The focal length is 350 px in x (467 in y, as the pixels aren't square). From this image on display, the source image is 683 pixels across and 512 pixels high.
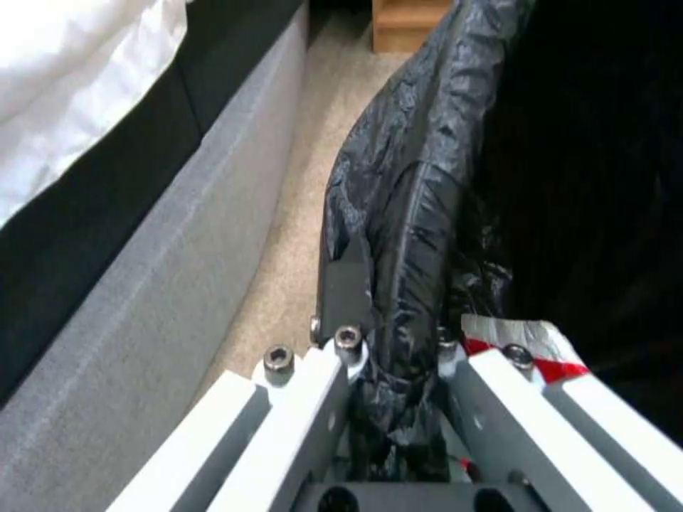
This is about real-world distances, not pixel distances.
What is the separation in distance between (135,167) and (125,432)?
201mm

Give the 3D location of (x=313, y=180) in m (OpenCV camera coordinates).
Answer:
(-0.054, -0.113, 0.700)

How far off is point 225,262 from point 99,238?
172 millimetres

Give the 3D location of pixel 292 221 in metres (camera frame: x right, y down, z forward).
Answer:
(-0.088, -0.046, 0.637)

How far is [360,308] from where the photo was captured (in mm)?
102

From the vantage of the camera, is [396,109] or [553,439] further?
[396,109]

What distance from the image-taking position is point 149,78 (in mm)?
294

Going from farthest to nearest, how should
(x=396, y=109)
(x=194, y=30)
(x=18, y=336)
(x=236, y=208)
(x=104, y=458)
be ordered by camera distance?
(x=236, y=208) > (x=194, y=30) > (x=104, y=458) > (x=18, y=336) > (x=396, y=109)

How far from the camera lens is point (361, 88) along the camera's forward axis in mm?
902

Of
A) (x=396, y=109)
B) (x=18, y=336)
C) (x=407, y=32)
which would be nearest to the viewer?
(x=396, y=109)

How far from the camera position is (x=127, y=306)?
1.076ft

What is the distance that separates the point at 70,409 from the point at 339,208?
0.293 m

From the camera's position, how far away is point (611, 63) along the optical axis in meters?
0.166

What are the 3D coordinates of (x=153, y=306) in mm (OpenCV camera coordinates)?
(-194, 40, 360)

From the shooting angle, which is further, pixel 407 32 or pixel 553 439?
pixel 407 32

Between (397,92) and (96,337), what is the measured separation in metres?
0.314

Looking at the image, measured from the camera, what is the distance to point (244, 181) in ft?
1.679

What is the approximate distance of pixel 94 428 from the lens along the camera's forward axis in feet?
1.022

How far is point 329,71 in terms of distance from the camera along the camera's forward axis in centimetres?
97.4

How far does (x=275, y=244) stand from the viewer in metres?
0.606

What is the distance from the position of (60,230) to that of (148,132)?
0.394 ft

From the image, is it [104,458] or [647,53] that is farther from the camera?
[104,458]

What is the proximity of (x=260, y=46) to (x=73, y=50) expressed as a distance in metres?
0.407
